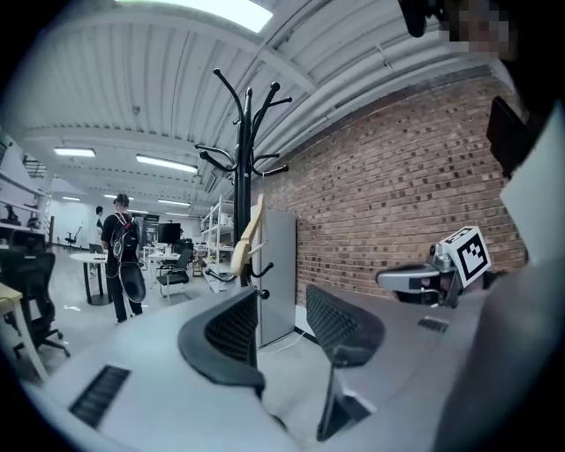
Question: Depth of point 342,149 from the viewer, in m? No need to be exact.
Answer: 1.3

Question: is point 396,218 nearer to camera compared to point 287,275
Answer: yep

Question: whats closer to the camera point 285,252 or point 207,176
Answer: point 285,252

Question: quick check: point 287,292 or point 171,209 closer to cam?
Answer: point 287,292

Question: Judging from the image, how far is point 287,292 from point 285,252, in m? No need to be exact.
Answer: 0.5

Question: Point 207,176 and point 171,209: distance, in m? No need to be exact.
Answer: 2.5

